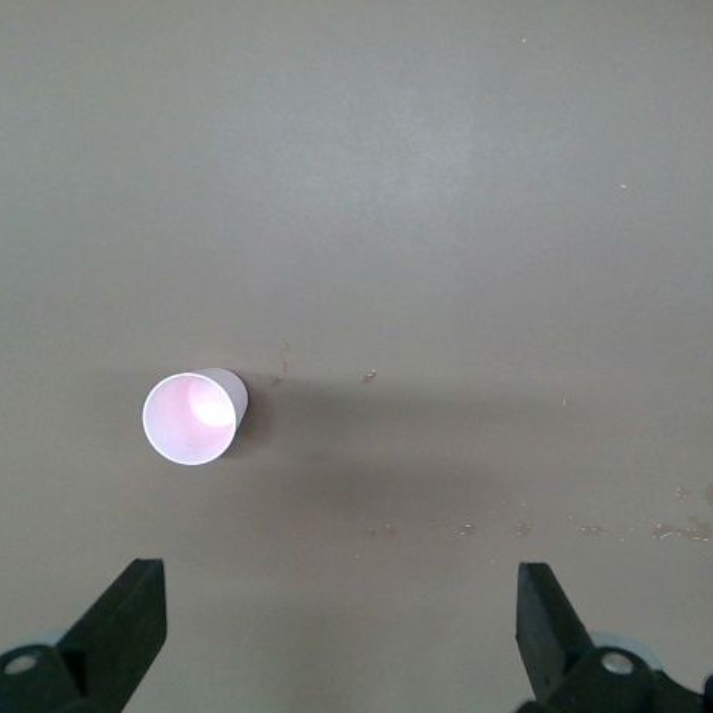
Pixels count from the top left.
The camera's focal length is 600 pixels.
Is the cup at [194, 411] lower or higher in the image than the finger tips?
higher
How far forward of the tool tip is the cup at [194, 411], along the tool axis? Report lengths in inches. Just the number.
15.4
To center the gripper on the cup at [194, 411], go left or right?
left
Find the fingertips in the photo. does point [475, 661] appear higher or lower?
lower
